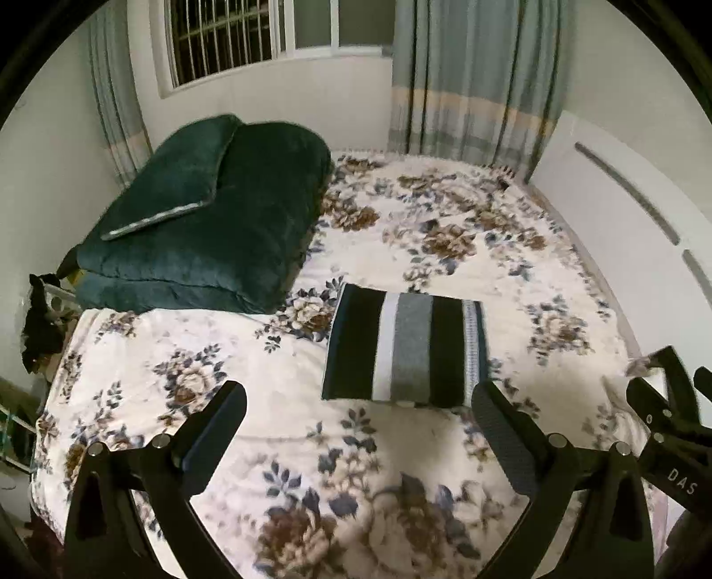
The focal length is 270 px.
Pixel (333, 532) is less than 20 inches from camera, true?
yes
What is the distance between the camera and pixel (277, 168)? Roughly is fine. Tell me briefly.
Pixel (277, 168) appears at a camera distance of 26 inches.
How far does the camera sit from pixel (330, 350)? Roughly is fine. Tell me briefly.
The camera sees pixel (330, 350) at a depth of 18 inches.
Looking at this photo, what's the depth of pixel (541, 308)? Roughly is fine. Tell me briefly.
Measured from the camera, pixel (541, 308) is 22 inches away.
Pixel (138, 269) — depth? Roughly is fine. Tell me briefly.
Pixel (138, 269) lies at roughly 21 inches from the camera.
What's the depth to pixel (336, 74)? Roughly is fine. Tell me briefly.
In this image, the depth of pixel (336, 74) is roughly 37 inches.
Depth to pixel (401, 361), please. Roughly is fine. Tell me briefly.
In camera coordinates, pixel (401, 361) has a depth of 18 inches.
In the actual world, pixel (138, 269) is how far from pixel (333, 532)? Roughly is fine. Tell me briefly.
The distance from pixel (138, 269) to pixel (333, 532) is 28 inches.
